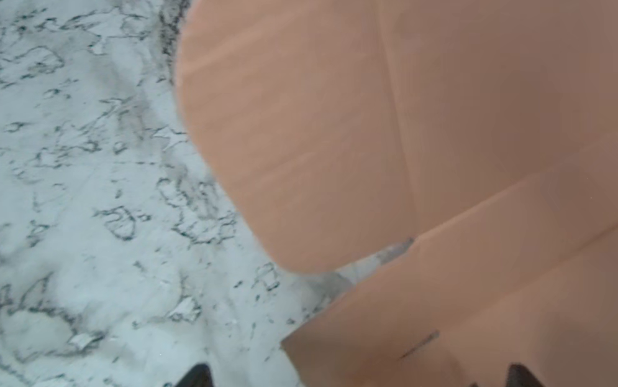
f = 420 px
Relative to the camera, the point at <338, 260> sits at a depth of 0.11 metres.
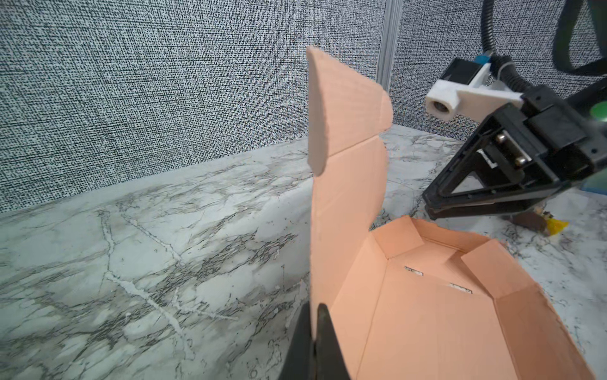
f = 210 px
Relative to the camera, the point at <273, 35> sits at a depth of 0.51 metres.
